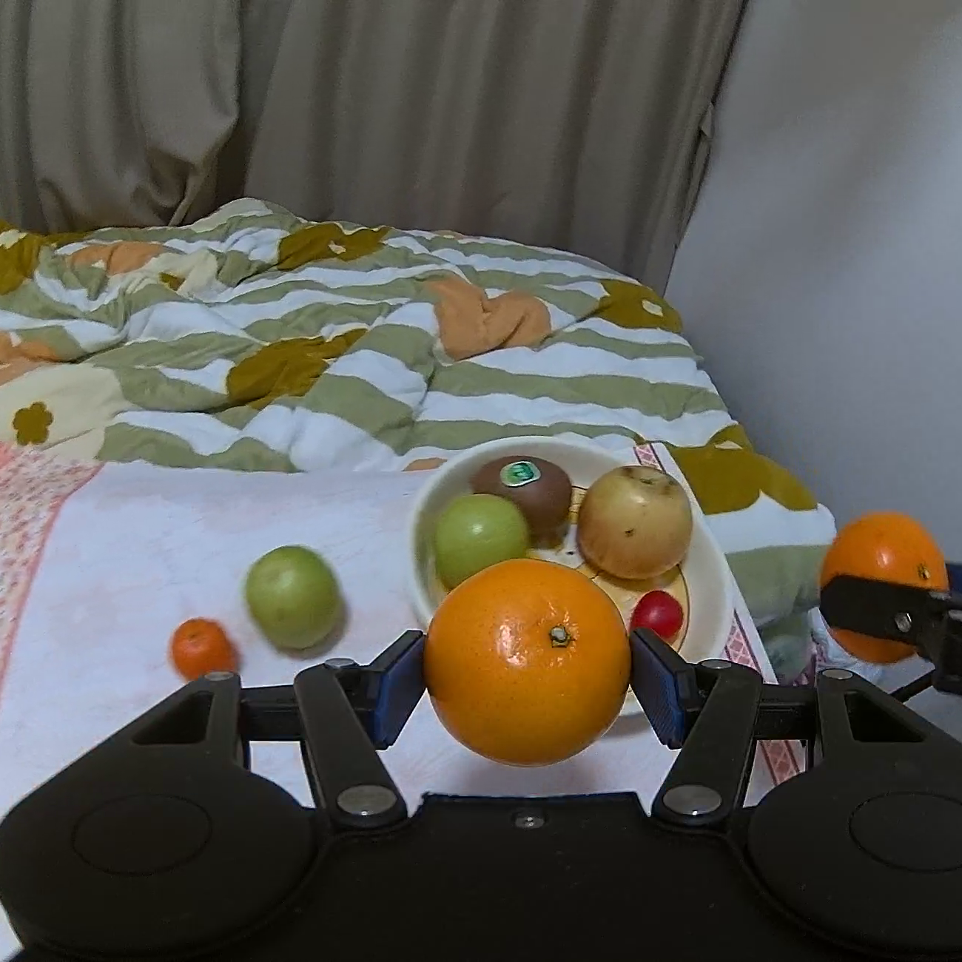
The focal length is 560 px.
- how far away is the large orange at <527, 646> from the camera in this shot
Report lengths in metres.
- Roughly 0.128 metres from the viewpoint.
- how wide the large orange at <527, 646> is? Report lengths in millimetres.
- Just about 52 millimetres.
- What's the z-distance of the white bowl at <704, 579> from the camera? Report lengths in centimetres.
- I'd say 34.6 centimetres.
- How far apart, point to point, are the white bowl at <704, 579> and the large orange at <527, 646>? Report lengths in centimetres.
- Best guess: 24.6 centimetres.
